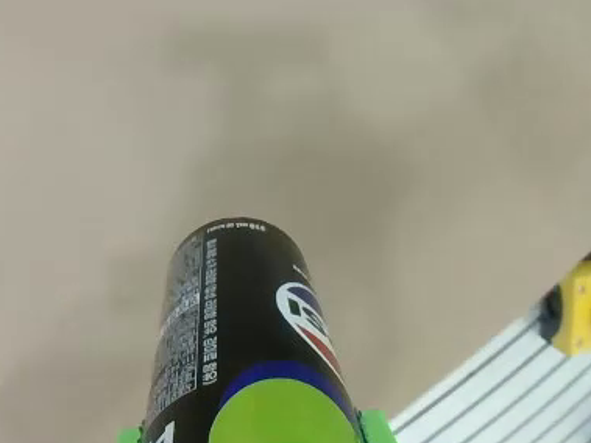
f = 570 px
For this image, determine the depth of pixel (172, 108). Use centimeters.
27.8 cm
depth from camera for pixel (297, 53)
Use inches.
11.2 in
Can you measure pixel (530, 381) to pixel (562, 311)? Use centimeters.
8.7 cm
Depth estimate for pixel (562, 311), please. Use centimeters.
45.6 cm
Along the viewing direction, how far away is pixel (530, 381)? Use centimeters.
50.0 cm
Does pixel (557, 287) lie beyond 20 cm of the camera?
yes
